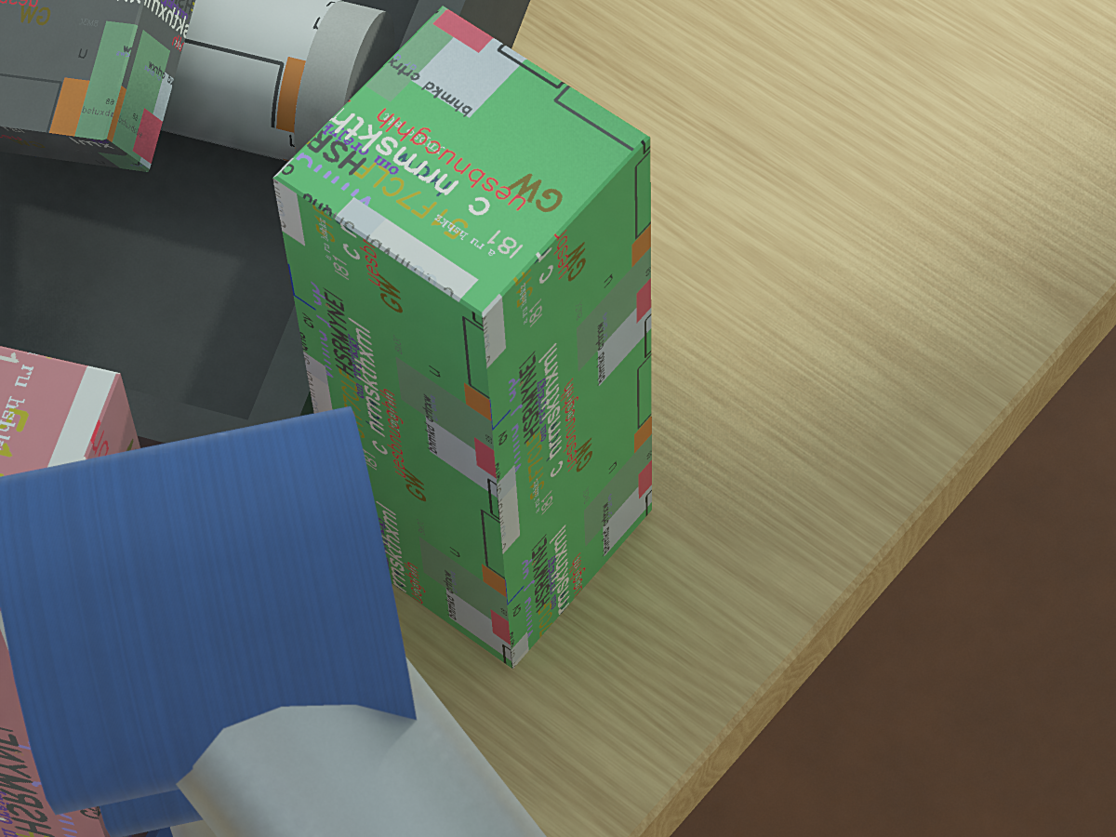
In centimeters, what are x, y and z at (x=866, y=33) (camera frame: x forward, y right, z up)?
(113.1, 10.2, 12.8)

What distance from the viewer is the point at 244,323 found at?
1077mm

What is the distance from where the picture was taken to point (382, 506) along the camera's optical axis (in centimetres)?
98.9

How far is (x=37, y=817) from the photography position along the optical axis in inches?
37.02

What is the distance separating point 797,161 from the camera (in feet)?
3.629

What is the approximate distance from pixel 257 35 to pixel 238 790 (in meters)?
0.452

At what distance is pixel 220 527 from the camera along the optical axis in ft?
2.139

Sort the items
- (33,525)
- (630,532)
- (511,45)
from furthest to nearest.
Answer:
(511,45) → (630,532) → (33,525)

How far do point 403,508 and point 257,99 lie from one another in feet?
0.532

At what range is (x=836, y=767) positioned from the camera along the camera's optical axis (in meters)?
1.662

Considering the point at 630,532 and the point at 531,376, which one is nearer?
the point at 531,376

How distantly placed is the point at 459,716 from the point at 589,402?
12.1 centimetres

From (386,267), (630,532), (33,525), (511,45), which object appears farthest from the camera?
(511,45)

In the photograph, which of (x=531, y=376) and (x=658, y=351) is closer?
(x=531, y=376)

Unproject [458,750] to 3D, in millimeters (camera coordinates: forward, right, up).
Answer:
(671, -19, -65)

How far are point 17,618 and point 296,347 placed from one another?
1.145 feet

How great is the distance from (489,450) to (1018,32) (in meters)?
0.314

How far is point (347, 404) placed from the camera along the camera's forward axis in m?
0.948

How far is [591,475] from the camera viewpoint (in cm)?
97.8

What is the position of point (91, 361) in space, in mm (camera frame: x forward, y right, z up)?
(1072, -147, 18)

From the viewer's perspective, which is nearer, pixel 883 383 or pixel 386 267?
pixel 386 267

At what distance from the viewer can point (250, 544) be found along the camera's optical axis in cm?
65.0

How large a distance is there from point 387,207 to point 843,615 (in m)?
0.247
